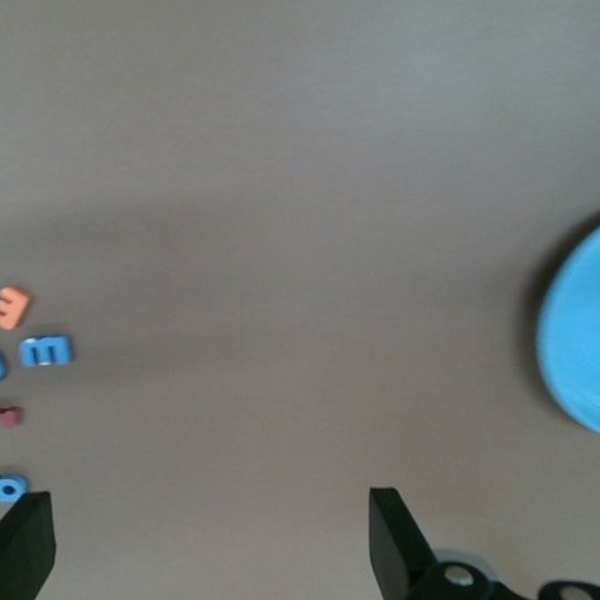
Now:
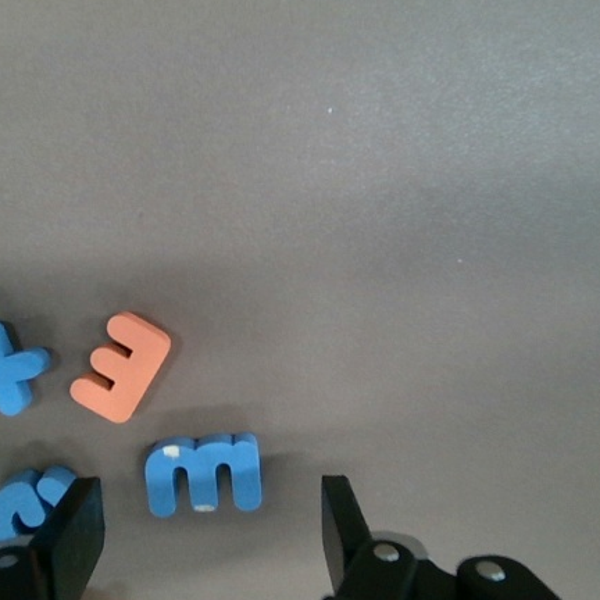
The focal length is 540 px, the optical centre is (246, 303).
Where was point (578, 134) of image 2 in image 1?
[182, 216]
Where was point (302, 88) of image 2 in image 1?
[70, 199]
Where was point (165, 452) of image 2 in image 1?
[27, 341]
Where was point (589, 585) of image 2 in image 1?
[211, 400]
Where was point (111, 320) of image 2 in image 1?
[2, 289]
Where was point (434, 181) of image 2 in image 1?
[126, 235]
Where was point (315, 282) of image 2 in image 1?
[83, 274]
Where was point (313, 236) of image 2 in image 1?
[80, 256]
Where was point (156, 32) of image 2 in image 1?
[11, 178]
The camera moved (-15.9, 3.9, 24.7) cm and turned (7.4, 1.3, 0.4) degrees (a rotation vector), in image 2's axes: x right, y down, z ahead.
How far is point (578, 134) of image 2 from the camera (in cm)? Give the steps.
Match in image 1: (182, 216)
Lens distortion: small
Corrected for the turn = (182, 216) rotated by (-7.4, -1.3, -0.4) degrees = (170, 287)
Parallax in x = 170 − 578 = -408 px
Pixels from centre = 170 − 246 = -76 px
Depth = (focal length × move right − pixels from centre × move ahead) ÷ parallax = (540 × (-15.9) − (-76) × 24.7) ÷ (-408) = (-8586 − (-1877.2)) ÷ (-408) = -6708.8 ÷ (-408) = 16.4 cm
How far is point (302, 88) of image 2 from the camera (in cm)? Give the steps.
Match in image 1: (70, 199)
Lens distortion: small
Corrected for the turn = (70, 199) rotated by (-7.4, -1.3, -0.4) degrees = (59, 271)
Parallax in x = 59 − 302 = -243 px
Pixels from centre = 59 − 246 = -187 px
Depth = (focal length × move right − pixels from centre × move ahead) ÷ parallax = (540 × (-15.9) − (-187) × 24.7) ÷ (-243) = (-8586 − (-4618.9)) ÷ (-243) = -3967.1 ÷ (-243) = 16.3 cm
